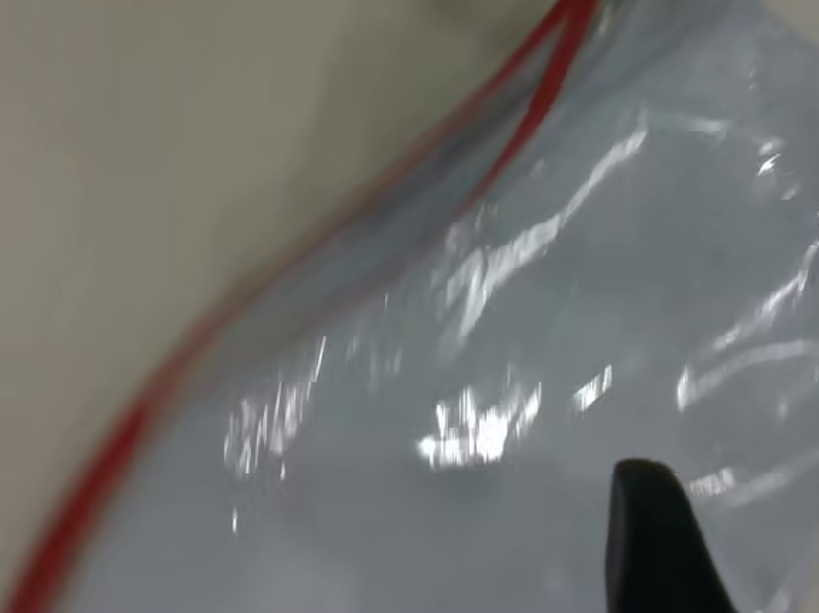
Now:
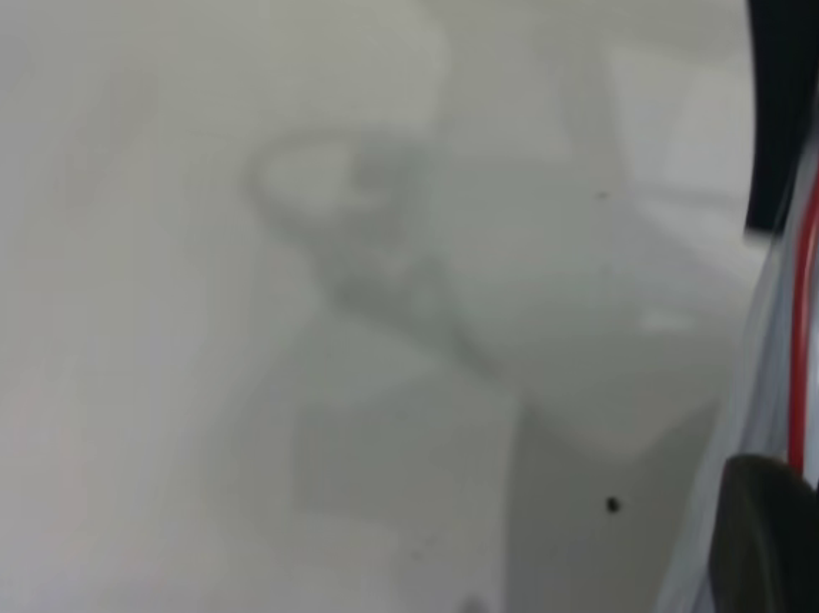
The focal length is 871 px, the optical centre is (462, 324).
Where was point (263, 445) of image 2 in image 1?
[320, 214]
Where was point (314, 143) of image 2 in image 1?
out of view
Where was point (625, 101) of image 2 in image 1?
out of view
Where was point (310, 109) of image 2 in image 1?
out of view
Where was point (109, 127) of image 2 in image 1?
out of view
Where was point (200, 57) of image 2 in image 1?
out of view
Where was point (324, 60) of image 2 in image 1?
out of view
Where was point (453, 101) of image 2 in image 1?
out of view
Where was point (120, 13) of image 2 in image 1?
out of view
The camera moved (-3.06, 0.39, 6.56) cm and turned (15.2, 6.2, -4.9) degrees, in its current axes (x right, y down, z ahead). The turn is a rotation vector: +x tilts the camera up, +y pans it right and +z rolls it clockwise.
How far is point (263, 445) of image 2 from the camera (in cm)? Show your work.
Same point in image 1: (320, 214)
Lens distortion: small
With the camera's turn undone = (320, 214) rotated by (-15.2, -6.2, 4.9) degrees = (221, 430)
Disparity in x = 221 - 263 = -42 px
Pixels from centre = 221 - 462 = -241 px
Depth = (focal length · move right - pixels from centre · move ahead) / disparity = (871 · (-3.06) - (-241) · 6.56) / (-42) = (-2665.26 - (-1580.96)) / (-42) = -1084.3 / (-42) = 25.8 cm
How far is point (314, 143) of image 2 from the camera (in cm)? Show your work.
Same point in image 1: out of view, so can't triangulate
Depth by eye ≈ 30.4 cm
